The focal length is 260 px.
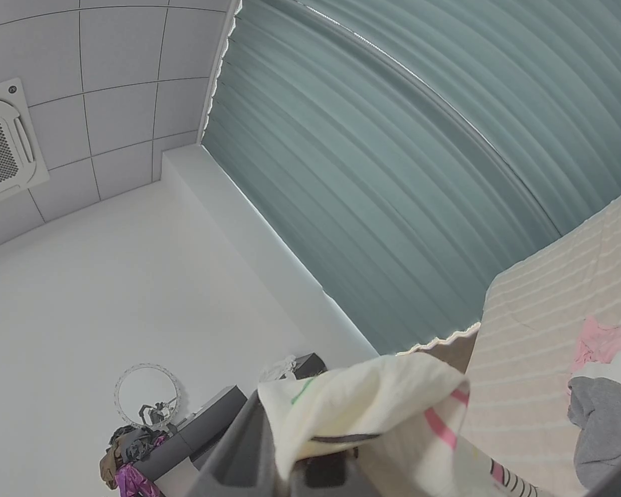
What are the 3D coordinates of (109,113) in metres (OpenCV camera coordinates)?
(-1.528, -1.074, 1.512)

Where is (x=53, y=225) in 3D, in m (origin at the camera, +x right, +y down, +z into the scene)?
(-2.376, -0.229, 1.714)

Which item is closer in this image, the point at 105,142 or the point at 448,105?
the point at 448,105

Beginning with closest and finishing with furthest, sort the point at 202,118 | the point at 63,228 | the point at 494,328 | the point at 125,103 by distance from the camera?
the point at 494,328, the point at 125,103, the point at 63,228, the point at 202,118

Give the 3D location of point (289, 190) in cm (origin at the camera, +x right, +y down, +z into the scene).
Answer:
(-16.5, -47.6, 209.8)

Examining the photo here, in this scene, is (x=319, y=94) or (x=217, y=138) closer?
(x=319, y=94)

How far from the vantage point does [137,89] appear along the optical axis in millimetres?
1548

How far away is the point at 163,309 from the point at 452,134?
2.336 meters

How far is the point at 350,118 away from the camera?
152.4 cm

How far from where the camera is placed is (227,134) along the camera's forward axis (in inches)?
88.34

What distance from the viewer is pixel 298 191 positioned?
2.053 metres

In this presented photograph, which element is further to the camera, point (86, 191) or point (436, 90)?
point (86, 191)

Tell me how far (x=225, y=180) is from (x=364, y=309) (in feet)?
5.837

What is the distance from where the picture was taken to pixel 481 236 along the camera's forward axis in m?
1.349

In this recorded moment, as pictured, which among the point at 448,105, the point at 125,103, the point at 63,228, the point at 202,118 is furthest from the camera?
the point at 202,118

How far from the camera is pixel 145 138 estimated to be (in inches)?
78.04

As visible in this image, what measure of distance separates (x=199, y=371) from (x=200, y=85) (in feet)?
8.104

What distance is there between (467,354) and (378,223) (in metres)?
1.017

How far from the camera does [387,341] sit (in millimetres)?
2136

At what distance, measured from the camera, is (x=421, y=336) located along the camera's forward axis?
190.2 centimetres

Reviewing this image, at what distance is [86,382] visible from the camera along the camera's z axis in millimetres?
1313

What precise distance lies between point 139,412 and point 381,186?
7.446ft

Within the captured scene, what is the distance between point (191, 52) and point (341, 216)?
5.868 ft
